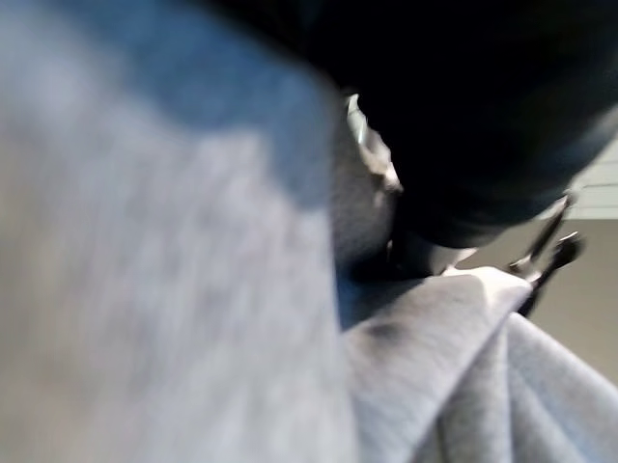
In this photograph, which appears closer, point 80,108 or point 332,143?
point 80,108

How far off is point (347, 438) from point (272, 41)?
8.2cm

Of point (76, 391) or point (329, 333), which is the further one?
point (329, 333)

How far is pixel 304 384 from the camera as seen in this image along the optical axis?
0.220 ft

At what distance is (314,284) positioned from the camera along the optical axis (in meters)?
0.067

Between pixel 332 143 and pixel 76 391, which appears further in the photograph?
pixel 332 143

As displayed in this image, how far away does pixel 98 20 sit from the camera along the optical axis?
2.77 inches

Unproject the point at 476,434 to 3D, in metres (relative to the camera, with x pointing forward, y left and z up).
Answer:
(0.072, -0.039, -0.044)

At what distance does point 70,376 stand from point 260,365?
32 mm

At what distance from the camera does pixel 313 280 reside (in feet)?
0.219

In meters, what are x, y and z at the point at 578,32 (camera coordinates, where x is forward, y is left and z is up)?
(0.048, -0.043, 0.035)

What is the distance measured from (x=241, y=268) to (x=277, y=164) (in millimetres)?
22

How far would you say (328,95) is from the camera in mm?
70

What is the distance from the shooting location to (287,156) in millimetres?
63

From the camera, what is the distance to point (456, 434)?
2.90 inches

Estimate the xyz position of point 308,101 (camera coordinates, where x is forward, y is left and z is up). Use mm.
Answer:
(66, 1, 32)

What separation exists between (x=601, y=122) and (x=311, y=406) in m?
0.084

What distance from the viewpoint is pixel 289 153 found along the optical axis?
0.064 m

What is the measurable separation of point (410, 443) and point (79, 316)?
66 millimetres

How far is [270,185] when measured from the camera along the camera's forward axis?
61mm
